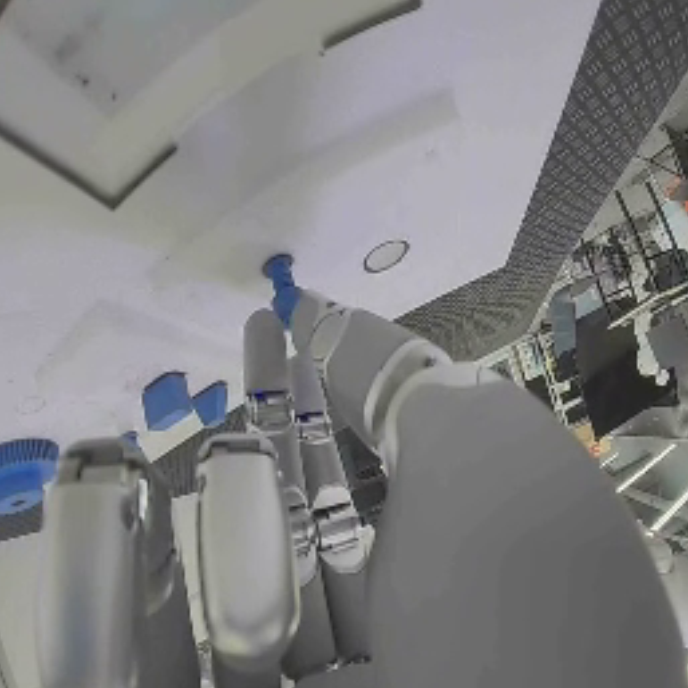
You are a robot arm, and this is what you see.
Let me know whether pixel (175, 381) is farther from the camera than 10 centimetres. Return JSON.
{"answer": true}
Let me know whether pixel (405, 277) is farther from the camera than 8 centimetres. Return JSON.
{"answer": true}
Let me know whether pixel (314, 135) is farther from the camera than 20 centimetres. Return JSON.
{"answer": false}
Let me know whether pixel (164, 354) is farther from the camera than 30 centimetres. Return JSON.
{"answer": false}
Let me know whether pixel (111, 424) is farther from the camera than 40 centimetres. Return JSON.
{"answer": false}
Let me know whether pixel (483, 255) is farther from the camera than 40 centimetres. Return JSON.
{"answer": false}
